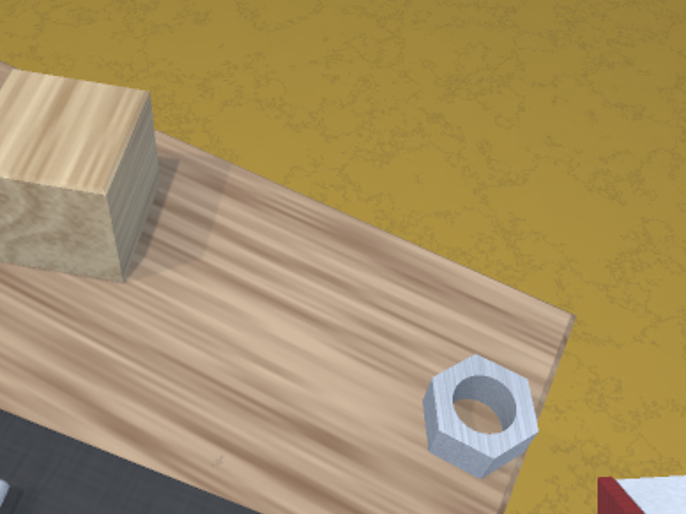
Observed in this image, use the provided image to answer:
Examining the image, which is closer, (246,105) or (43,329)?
(43,329)

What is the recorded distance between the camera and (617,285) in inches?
47.12

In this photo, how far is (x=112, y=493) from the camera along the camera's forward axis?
0.618 ft

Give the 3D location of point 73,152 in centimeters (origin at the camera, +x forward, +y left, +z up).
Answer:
(20.3, 7.1, 2.7)

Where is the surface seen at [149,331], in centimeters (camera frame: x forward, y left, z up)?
(22.0, 5.5, -2.1)

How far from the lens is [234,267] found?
0.236 metres

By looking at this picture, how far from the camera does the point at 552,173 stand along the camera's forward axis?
1.328 meters

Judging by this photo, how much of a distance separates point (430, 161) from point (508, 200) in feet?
0.472

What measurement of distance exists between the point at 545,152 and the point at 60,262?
4.023 feet

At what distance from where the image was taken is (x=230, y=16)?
149.6 cm

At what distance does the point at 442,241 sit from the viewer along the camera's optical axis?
1212mm

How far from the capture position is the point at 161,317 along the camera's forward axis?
22.3 centimetres

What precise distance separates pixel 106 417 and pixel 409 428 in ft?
0.262

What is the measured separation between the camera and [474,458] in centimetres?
19.8

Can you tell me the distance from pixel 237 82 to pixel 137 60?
187 mm
